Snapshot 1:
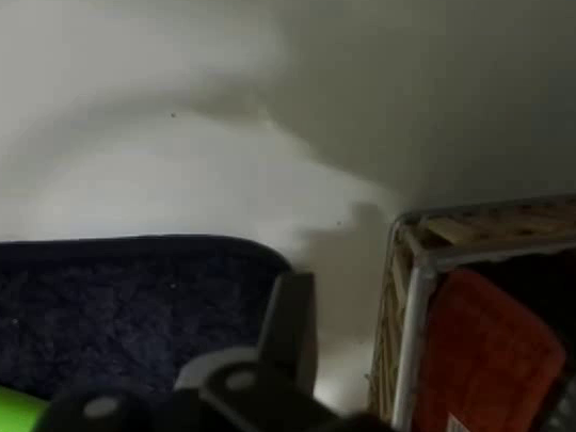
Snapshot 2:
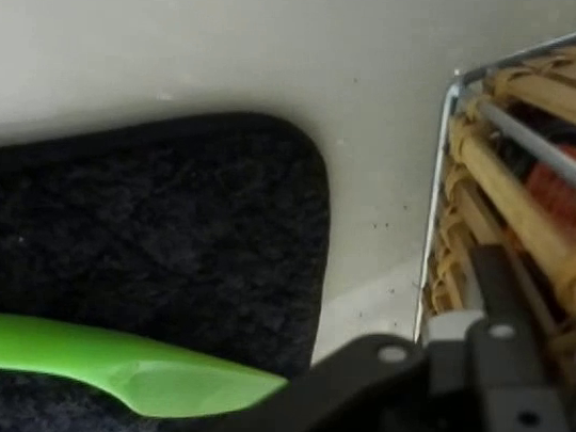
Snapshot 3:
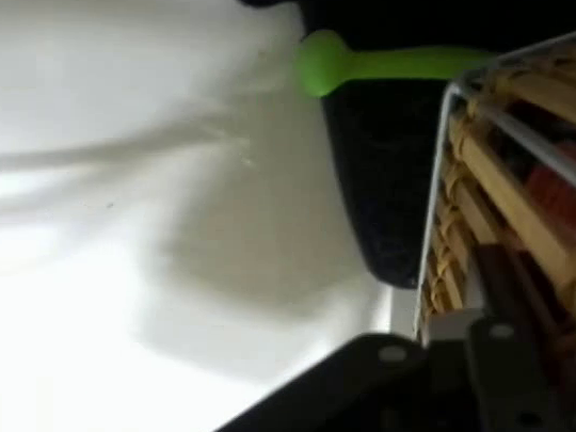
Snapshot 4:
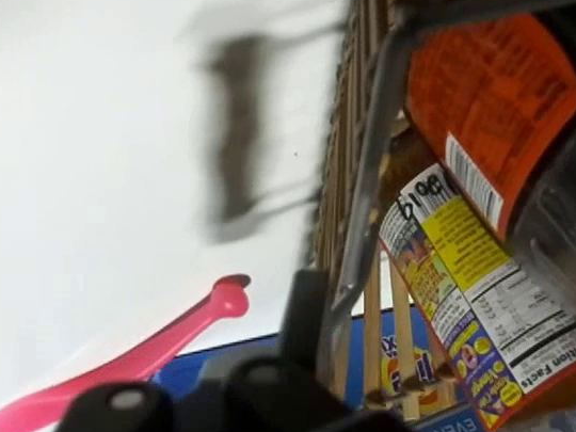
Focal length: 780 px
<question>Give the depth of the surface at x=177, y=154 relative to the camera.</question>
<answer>297 millimeters.</answer>
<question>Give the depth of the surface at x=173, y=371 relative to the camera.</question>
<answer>413 millimeters.</answer>
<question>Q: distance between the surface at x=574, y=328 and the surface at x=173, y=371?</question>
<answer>222 millimeters.</answer>
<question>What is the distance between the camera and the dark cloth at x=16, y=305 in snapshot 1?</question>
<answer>248 millimeters.</answer>
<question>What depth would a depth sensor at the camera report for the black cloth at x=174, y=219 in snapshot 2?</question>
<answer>229 millimeters.</answer>
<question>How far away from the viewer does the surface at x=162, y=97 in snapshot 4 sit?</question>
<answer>273 millimeters.</answer>
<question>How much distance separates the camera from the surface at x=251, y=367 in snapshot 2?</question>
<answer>279 millimeters.</answer>
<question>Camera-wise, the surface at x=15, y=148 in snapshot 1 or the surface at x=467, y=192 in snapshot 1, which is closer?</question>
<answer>The surface at x=15, y=148 in snapshot 1.</answer>
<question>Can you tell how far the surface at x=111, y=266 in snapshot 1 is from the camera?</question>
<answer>255 millimeters.</answer>
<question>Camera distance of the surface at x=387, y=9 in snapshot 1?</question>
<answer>260 millimeters.</answer>
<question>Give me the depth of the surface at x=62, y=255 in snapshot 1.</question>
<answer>250 millimeters.</answer>
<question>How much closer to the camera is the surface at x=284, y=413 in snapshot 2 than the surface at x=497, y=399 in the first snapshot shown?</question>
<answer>151 millimeters.</answer>
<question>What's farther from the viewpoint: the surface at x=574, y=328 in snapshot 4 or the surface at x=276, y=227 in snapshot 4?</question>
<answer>The surface at x=276, y=227 in snapshot 4.</answer>
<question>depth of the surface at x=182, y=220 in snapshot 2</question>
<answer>230 millimeters.</answer>
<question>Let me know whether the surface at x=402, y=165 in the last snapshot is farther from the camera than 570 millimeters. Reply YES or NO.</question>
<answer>NO.</answer>
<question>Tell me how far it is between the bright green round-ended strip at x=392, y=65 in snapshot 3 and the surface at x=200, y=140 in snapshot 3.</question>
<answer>66 millimeters.</answer>
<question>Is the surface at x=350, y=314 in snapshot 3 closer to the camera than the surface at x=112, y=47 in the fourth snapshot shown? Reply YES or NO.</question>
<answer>NO.</answer>
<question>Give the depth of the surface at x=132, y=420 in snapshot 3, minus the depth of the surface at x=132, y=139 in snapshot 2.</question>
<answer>93 millimeters.</answer>
